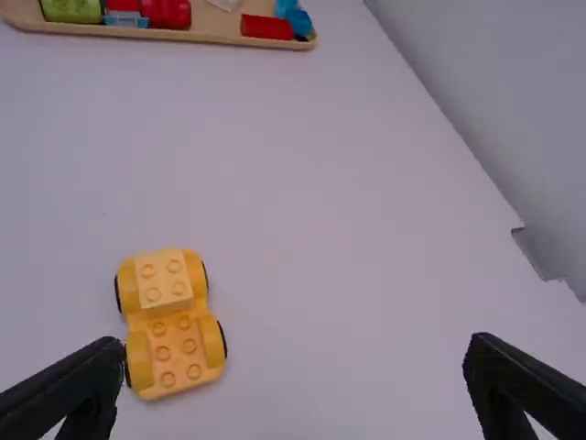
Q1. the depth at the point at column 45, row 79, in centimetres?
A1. 35.0 centimetres

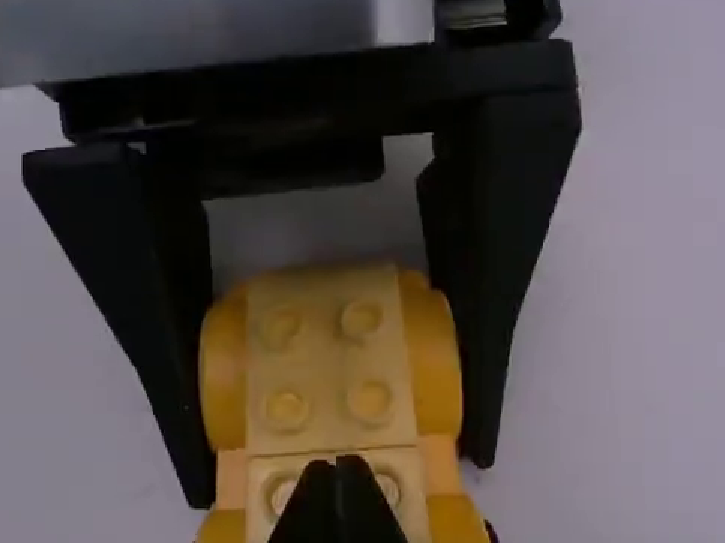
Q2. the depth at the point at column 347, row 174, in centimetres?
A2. 15.2 centimetres

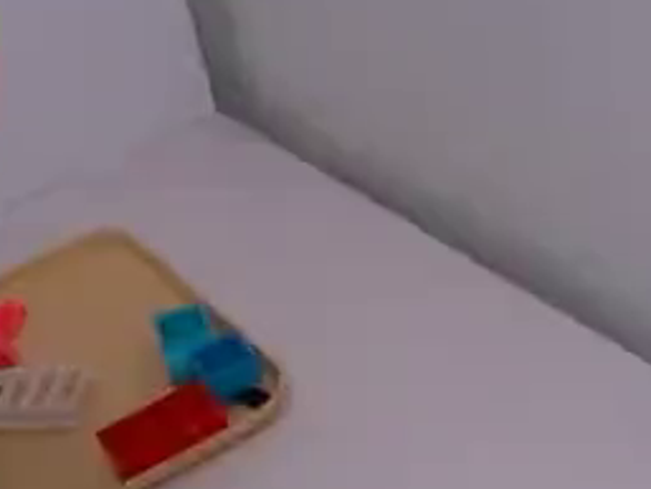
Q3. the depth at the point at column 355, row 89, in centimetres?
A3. 72.7 centimetres

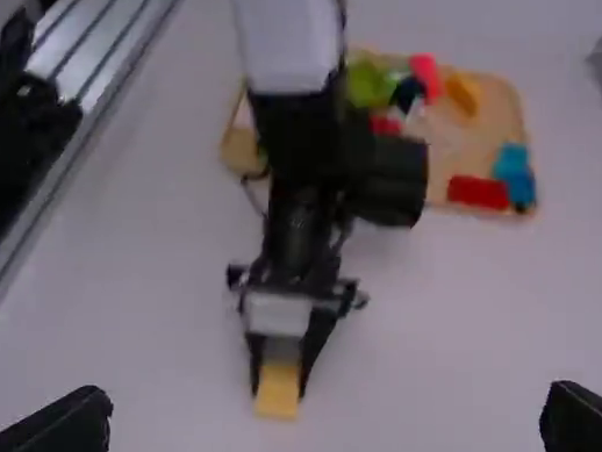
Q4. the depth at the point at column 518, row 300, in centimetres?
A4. 45.3 centimetres

